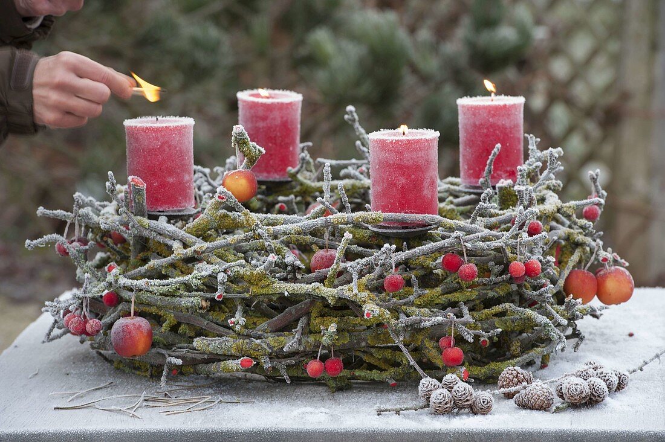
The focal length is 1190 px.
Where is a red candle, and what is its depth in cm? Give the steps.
Pixel: (404, 171)
Endpoints: (401, 126), (407, 212)
Size in the image = √((407 - 401)² + (212 - 126)²) = 86 px
Actual size ≈ 8.8 cm
Depth = focal length · actual size / size in the image = 1190 · 8.8 / 86 = 121.8 cm
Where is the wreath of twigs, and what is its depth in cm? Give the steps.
Pixel: (347, 302)
Endpoints: (26, 246), (622, 259)
Size in the image = √((622 - 26)² + (259 - 246)²) = 596 px
Actual size ≈ 60.8 cm
Depth = focal length · actual size / size in the image = 1190 · 60.8 / 596 = 121.4 cm
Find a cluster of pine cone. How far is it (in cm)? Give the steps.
Pixel: (566, 389)
Endpoints: (499, 387), (627, 382)
Size in the image = √((627 - 499)² + (387 - 382)²) = 128 px
Actual size ≈ 12.4 cm
Depth = focal length · actual size / size in the image = 1190 · 12.4 / 128 = 115.3 cm
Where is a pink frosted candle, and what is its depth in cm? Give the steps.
Pixel: (163, 160)
Endpoints: (152, 116), (175, 211)
Size in the image = √((175 - 152)² + (211 - 116)²) = 98 px
Actual size ≈ 10.3 cm
Depth = focal length · actual size / size in the image = 1190 · 10.3 / 98 = 125.1 cm
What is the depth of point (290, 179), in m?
1.40
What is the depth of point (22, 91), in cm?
120.8
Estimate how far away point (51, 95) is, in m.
1.20
